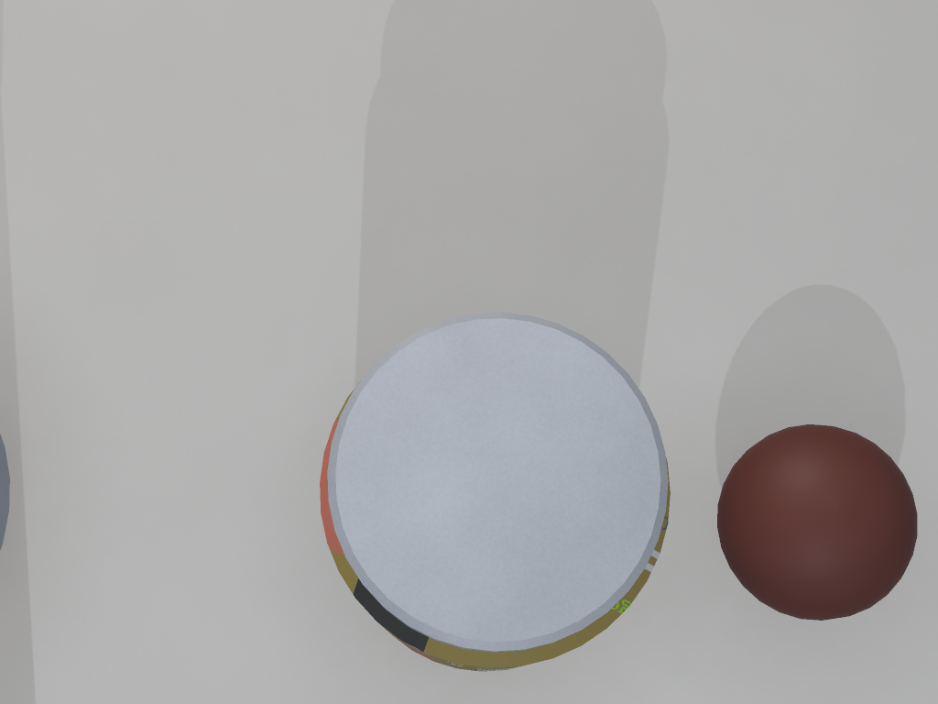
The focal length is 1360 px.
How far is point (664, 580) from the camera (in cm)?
42.3
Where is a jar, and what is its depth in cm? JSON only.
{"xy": [495, 491], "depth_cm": 30.8}
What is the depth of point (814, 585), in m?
0.376
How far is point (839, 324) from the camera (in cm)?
44.3
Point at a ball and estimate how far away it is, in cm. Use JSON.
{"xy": [817, 522], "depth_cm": 37.1}
